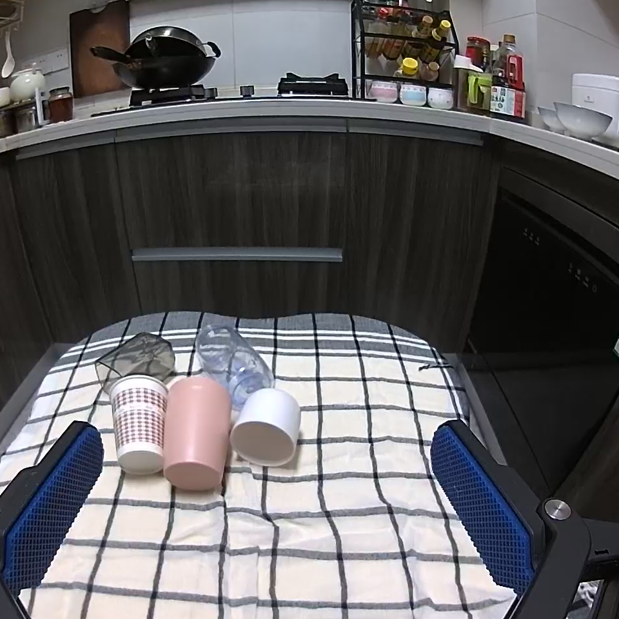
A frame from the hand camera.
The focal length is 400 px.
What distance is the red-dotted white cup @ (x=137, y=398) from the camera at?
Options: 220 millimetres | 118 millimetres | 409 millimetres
409 millimetres
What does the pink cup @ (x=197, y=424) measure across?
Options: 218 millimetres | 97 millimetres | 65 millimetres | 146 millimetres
65 millimetres
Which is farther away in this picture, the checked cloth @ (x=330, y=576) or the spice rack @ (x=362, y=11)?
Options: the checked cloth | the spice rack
the spice rack
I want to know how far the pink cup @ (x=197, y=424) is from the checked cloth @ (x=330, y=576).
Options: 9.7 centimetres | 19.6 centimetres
19.6 centimetres
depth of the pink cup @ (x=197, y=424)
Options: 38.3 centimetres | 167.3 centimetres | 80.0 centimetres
38.3 centimetres
